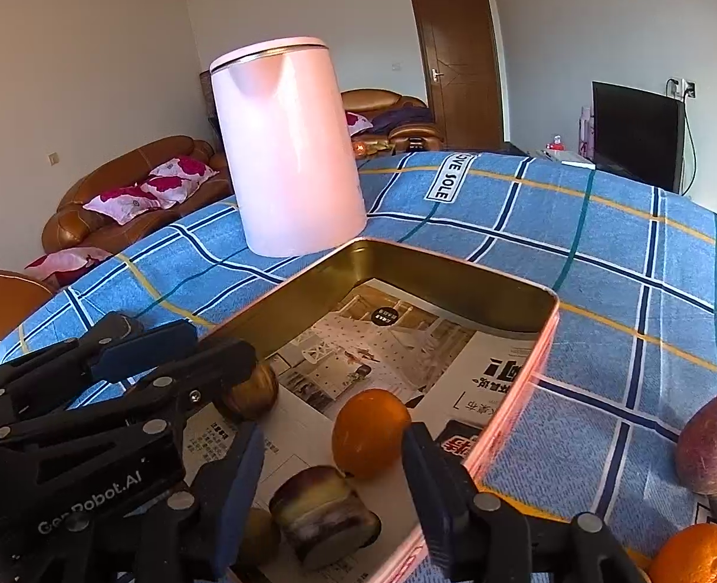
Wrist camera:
Operator: How far away does the spot at pixel [54, 308] sit from the point where this was shot? Round it.
Robot: roughly 12 inches
Operator: Depth estimate for the spot at pixel [529, 420], please. Round it.
Robot: roughly 7 inches
Operator: How far does the spot at pixel [129, 156] lie from the point of view of this shot? Round it.
Robot: roughly 93 inches
Operator: The spot at pixel [515, 143] or the spot at pixel [523, 91]: which one is nearer the camera?
Robot: the spot at pixel [523, 91]
Operator: hey which is further back, the spot at pixel [390, 469] or the spot at pixel [382, 365]
Robot: the spot at pixel [382, 365]
Operator: Estimate, in the real 3D scene, the distance from the spot at pixel [54, 308] to the spot at pixel [515, 143]. Round it.
Robot: roughly 171 inches
Operator: How far is the spot at pixel [390, 469] away from the spot at pixel [129, 156]? Round it.
Robot: roughly 123 inches
